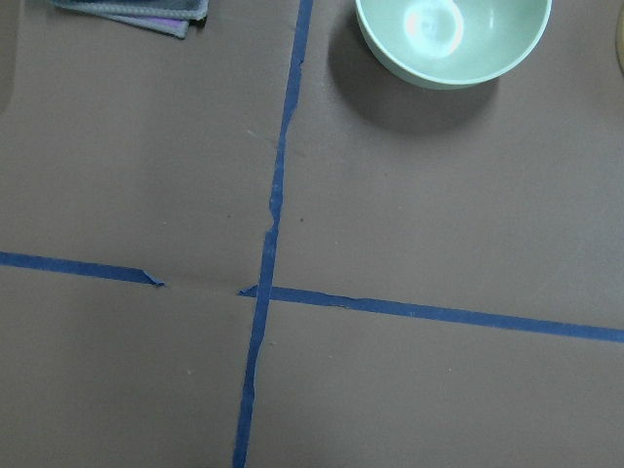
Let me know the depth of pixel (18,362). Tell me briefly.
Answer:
Pixel (18,362) lies at roughly 323 millimeters from the camera.
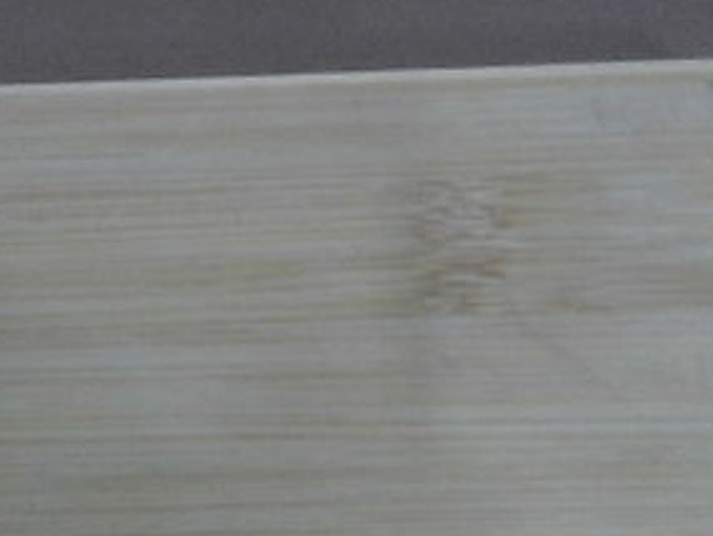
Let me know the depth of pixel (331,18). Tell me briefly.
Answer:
Pixel (331,18) lies at roughly 178 millimeters from the camera.
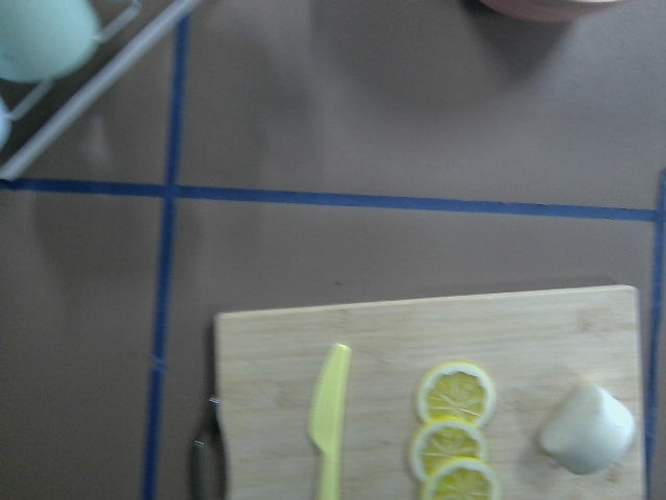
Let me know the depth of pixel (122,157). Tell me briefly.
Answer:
Pixel (122,157) lies at roughly 378 millimeters from the camera.
